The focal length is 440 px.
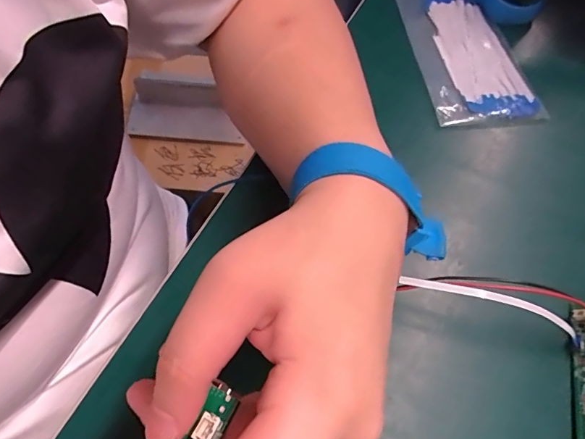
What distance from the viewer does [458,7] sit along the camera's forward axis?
36.4 cm

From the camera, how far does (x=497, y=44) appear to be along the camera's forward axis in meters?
0.351

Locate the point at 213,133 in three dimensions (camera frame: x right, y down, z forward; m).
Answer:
(-0.135, -0.148, 0.760)

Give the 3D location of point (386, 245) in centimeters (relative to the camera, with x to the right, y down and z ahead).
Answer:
(3.5, 1.0, 16.6)

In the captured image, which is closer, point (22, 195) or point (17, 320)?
point (22, 195)

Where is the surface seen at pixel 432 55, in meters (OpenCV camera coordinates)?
(0.106, -0.125, 0.339)

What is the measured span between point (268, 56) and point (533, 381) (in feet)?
0.707

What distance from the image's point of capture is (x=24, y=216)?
0.556ft

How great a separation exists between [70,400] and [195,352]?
0.683 feet

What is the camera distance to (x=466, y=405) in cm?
22.4

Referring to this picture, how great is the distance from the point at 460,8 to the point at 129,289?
1.117 feet

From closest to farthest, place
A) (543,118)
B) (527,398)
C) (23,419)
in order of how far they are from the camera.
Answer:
(527,398)
(23,419)
(543,118)

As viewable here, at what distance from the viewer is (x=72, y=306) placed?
0.834ft

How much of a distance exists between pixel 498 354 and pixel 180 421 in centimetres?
18.0

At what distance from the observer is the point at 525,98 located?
313mm

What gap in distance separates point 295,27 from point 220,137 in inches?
21.36

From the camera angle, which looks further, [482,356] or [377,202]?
[482,356]

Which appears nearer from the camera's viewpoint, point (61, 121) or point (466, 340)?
point (61, 121)

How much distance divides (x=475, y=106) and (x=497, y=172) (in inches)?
1.94

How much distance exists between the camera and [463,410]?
22.3 cm

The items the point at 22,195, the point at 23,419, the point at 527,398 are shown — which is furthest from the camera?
the point at 23,419

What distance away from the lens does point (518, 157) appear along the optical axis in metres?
0.298

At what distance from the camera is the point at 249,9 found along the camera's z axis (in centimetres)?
24.3
